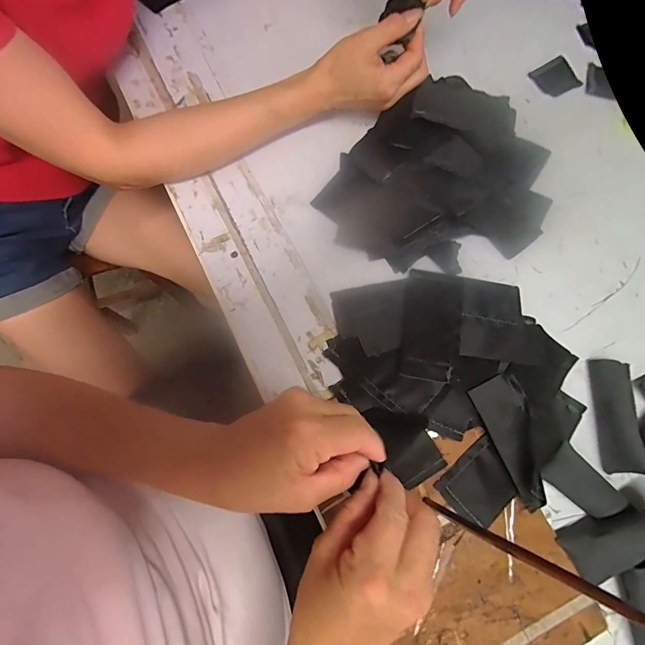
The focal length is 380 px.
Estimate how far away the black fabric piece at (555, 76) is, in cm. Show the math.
Edges: (537, 87), (571, 68)
Physical span ≈ 5.0 cm
Span in pixels = √((571 − 537)² + (87 − 68)²) = 39 px
Depth = focal length × physical span / span in pixels = 380 × 5.0 / 39 = 48.7 cm
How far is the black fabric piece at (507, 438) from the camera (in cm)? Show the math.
Edges: (484, 382), (545, 504)
Physical span ≈ 12.4 cm
Span in pixels = √((545 − 484)² + (504 − 382)²) = 136 px
Depth = focal length × physical span / span in pixels = 380 × 12.4 / 136 = 34.6 cm
